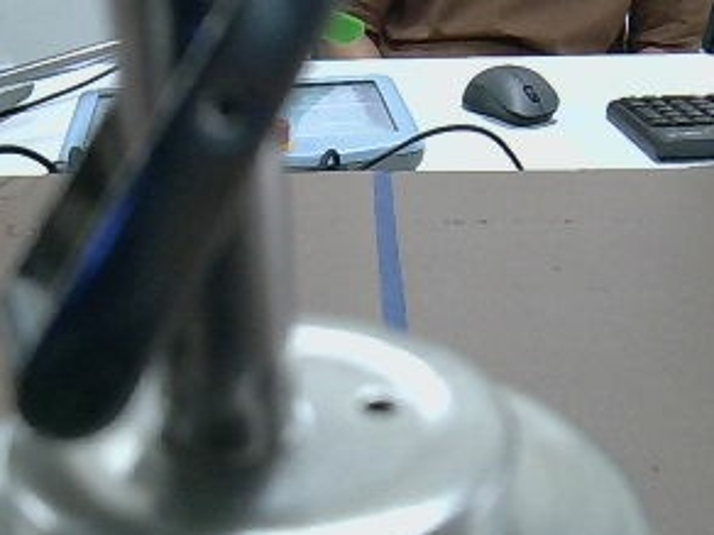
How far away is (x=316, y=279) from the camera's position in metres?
0.515

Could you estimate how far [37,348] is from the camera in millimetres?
61

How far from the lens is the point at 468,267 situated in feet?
1.729

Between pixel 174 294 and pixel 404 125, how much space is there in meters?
0.918

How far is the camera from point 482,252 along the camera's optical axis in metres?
0.542

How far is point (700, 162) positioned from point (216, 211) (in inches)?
38.38

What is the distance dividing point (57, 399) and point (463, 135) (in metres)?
0.990

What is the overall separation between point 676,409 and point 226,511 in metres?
0.373

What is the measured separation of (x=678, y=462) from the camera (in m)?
0.381

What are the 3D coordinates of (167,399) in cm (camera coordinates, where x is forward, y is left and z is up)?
(6.7, 1.1, -0.8)

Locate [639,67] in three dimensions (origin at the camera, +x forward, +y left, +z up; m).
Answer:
(1.272, -0.302, 0.213)

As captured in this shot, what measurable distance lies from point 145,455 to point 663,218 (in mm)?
545

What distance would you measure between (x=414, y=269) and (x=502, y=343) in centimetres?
7.8

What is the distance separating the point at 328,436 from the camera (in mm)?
70

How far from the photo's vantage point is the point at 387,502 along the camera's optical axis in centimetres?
6.4

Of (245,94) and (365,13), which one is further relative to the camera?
(365,13)

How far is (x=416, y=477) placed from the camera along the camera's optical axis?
0.218ft

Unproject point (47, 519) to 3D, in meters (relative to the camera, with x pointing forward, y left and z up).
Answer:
(0.063, 0.018, -0.015)

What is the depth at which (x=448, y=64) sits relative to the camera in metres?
1.279
